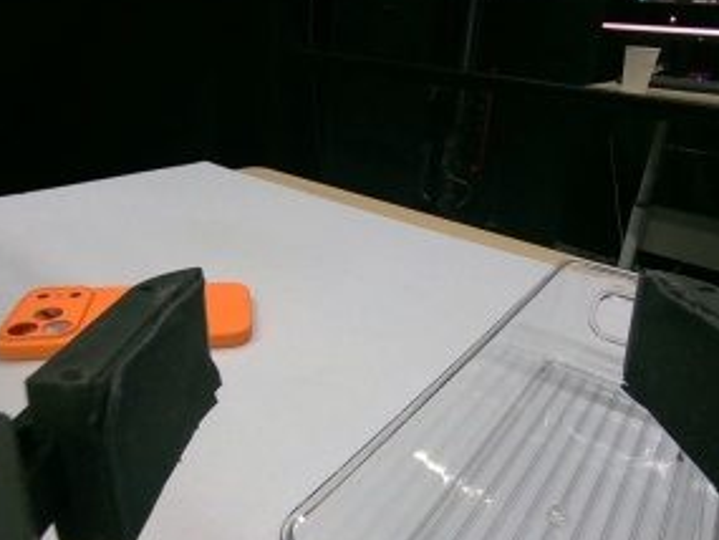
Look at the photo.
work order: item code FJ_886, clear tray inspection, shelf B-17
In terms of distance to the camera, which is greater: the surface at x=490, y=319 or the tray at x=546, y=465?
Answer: The surface at x=490, y=319
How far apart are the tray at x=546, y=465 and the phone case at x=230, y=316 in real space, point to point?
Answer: 214mm
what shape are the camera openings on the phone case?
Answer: the big ones are round.
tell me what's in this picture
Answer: an orange phone case and a clear ridged plastic tray sit on a white tabletop between two dark gripper fingers, with a dark room and a pale cup in the background.
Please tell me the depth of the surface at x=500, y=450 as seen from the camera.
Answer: 280mm
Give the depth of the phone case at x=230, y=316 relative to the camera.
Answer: 369mm
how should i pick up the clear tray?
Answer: grip it gently by the rim or the handle cutout so you don't crack or scratch the plastic.
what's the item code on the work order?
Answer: the item code is FJ_886.
